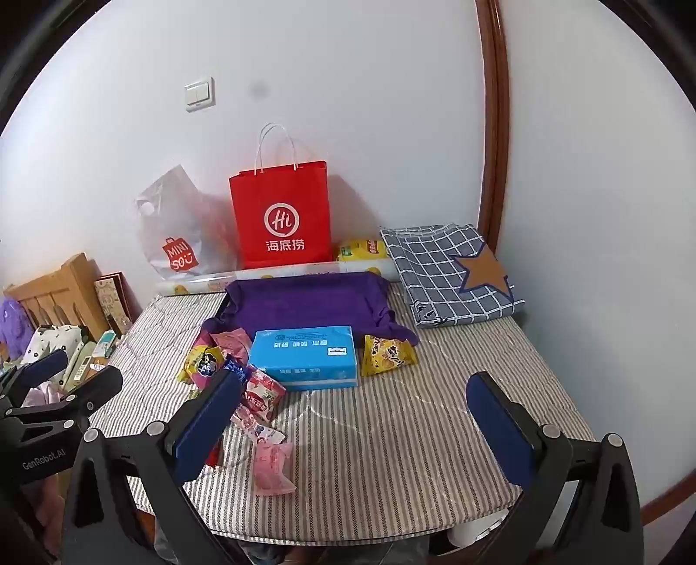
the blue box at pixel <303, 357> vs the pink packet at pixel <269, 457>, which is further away The blue box is the farther one.
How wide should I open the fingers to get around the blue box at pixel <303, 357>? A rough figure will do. I'd estimate 94mm.
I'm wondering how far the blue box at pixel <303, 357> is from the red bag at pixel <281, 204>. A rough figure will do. I get 374mm.
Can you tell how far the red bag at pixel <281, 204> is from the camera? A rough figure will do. About 573mm.
